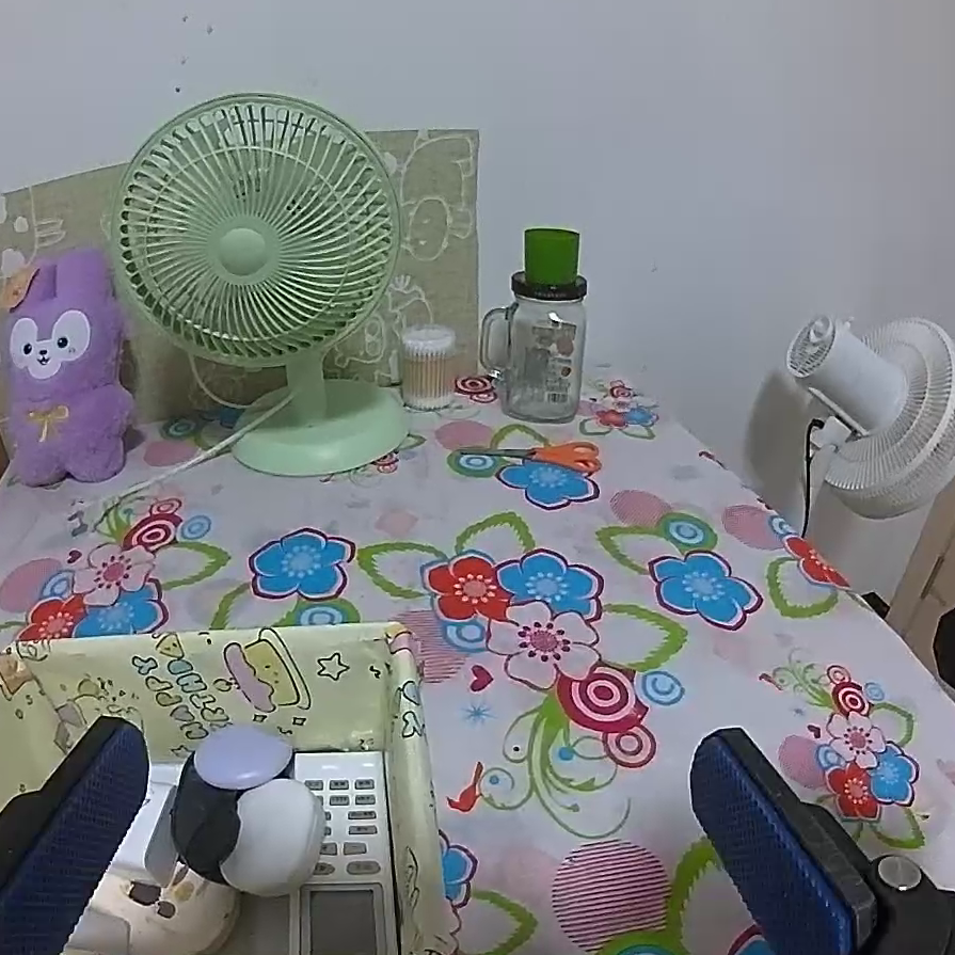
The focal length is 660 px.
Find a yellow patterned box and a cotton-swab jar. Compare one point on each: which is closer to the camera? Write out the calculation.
Yellow patterned box: pixel (290, 682), depth ~ 28.5 cm
Cotton-swab jar: pixel (428, 367), depth ~ 64.7 cm
Comparison: 28.5 < 64.7
Closer: yellow patterned box
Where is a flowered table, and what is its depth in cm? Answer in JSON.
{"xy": [620, 633], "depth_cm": 40.1}
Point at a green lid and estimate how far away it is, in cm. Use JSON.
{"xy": [552, 258], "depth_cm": 55.0}
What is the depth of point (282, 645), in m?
0.276
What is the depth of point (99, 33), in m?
0.435
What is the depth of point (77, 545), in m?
0.496
